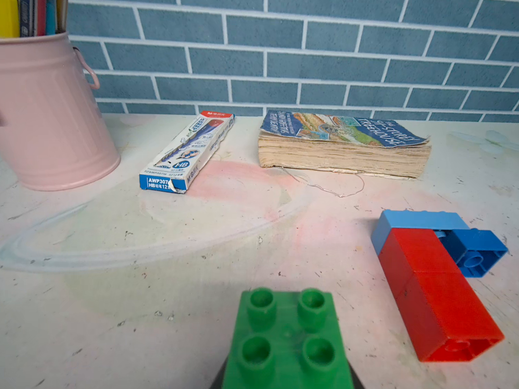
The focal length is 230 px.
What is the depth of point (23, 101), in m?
0.190
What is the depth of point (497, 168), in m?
0.320
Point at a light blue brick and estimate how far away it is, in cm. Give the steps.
Position in the image: (169, 25)
Edges: (141, 23), (222, 29)
Apparent span = sqrt((222 - 141)**2 + (29 - 23)**2) = 81 px
True span ~ 12.0 cm
Distance from the camera = focal length * true span / apparent span = 230 * 12.0 / 81 = 34.1 cm
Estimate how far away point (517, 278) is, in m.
0.187
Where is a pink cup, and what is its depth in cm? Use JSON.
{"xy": [26, 94], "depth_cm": 18.9}
